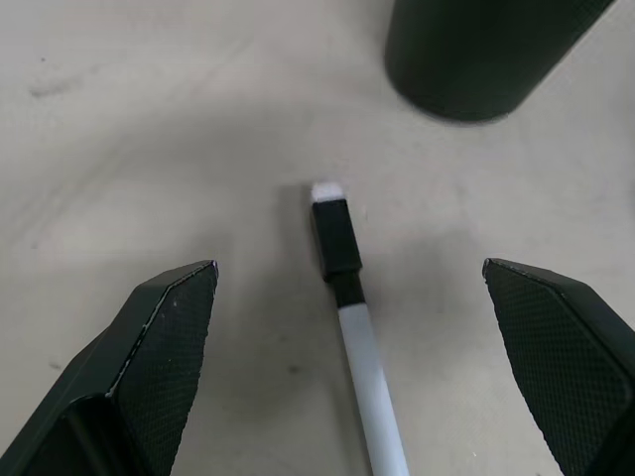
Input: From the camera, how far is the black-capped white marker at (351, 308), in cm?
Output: It's about 12.0cm away.
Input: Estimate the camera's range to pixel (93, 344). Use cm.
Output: About 6.4cm.
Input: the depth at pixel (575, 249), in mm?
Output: Its depth is about 139mm.
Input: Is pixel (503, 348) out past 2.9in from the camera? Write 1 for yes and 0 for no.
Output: 1
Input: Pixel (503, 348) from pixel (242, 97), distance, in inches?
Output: That's roughly 5.1in.
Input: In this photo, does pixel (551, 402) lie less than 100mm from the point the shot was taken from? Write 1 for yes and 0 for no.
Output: 1
